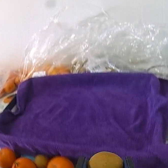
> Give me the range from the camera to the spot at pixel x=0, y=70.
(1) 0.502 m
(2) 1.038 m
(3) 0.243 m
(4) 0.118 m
1
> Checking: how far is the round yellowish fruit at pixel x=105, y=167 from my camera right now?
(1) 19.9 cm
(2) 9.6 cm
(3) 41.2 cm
2
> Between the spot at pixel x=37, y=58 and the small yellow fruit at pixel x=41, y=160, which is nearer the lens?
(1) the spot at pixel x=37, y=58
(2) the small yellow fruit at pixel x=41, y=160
2
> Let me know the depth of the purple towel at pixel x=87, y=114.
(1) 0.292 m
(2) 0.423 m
1
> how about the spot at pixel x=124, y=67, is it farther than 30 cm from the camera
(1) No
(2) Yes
2
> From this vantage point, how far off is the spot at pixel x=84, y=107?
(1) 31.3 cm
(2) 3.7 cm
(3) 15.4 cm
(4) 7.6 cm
1
